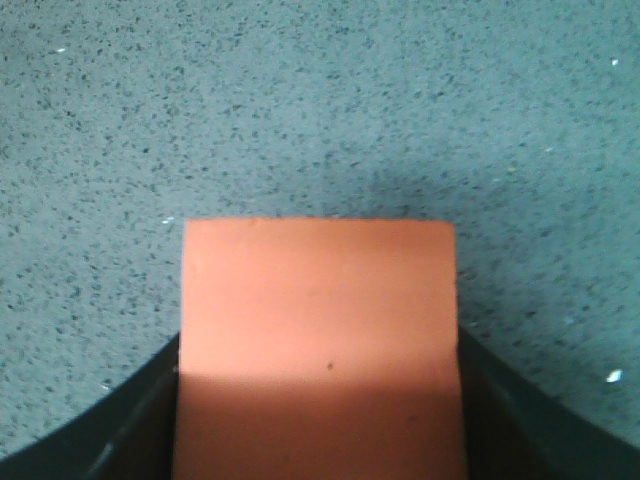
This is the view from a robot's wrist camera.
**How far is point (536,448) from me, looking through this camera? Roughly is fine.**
7 centimetres

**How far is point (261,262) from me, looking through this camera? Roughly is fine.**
11 centimetres

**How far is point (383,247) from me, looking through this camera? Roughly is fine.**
11 centimetres

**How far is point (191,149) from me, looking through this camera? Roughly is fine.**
21 centimetres

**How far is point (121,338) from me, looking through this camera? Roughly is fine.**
19 centimetres

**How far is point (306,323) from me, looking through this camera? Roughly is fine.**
10 centimetres

